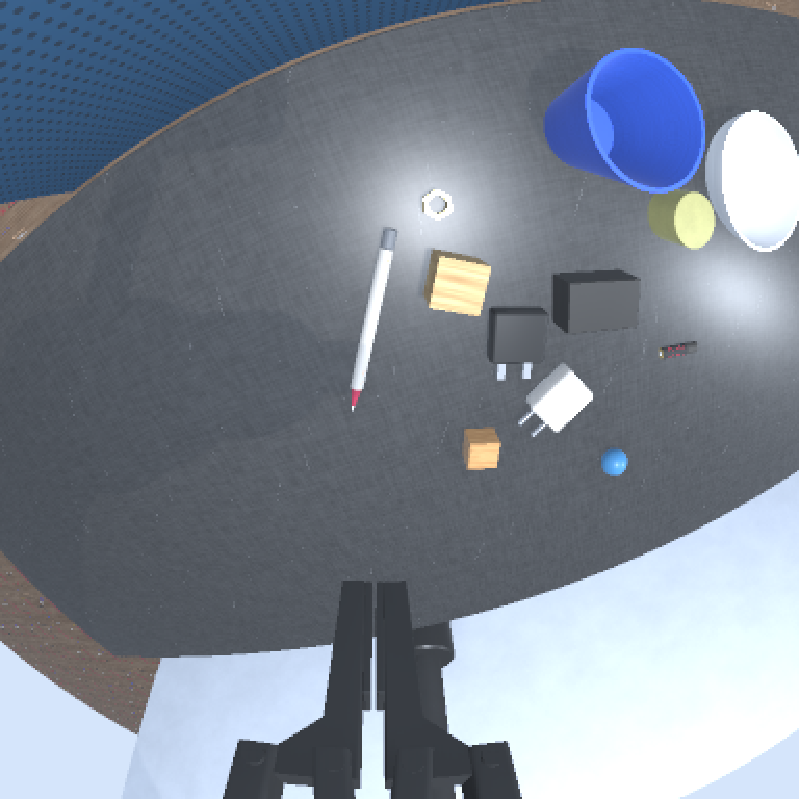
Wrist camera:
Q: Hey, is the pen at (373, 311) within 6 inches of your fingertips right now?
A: no
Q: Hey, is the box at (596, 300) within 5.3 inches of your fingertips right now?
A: no
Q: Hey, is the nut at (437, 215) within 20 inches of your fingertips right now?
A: yes
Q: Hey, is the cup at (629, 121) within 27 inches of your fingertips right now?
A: yes
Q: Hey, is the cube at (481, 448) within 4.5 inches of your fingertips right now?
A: no
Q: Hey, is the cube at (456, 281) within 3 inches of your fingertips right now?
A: no
